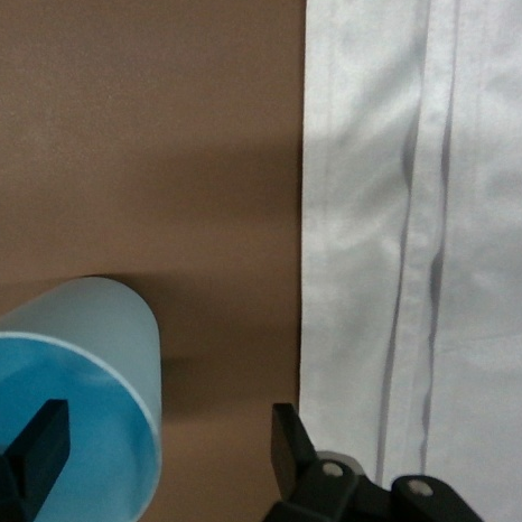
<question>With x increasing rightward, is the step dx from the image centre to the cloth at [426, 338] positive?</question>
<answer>yes</answer>
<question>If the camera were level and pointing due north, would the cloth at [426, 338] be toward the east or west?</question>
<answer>east</answer>
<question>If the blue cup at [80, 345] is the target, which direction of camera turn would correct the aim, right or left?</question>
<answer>left</answer>
